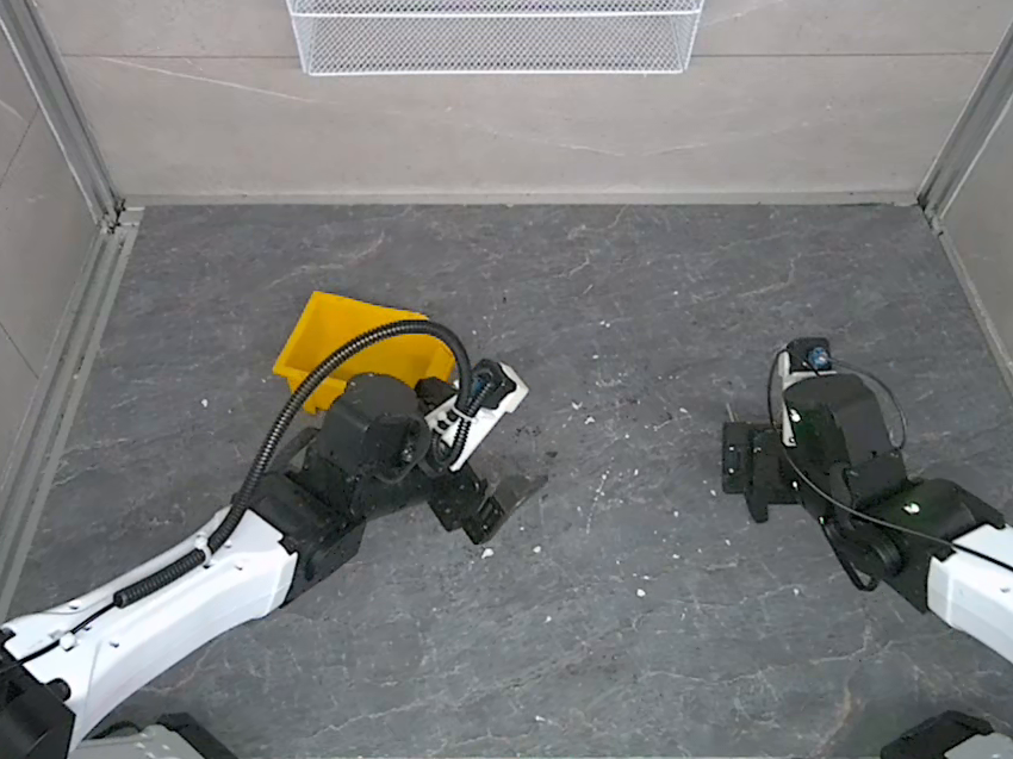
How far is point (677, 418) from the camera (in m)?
1.01
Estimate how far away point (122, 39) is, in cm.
107.0
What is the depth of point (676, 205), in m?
1.24
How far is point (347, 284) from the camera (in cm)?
114.3
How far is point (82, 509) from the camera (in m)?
0.94
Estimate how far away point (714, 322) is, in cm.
110.5
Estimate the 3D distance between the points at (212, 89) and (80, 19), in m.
0.17
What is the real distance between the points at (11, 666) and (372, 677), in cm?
44.8
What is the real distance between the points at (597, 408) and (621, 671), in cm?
29.3
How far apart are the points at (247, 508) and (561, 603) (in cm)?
40.6
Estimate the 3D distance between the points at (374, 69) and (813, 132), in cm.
61.6
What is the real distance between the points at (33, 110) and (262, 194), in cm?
31.4
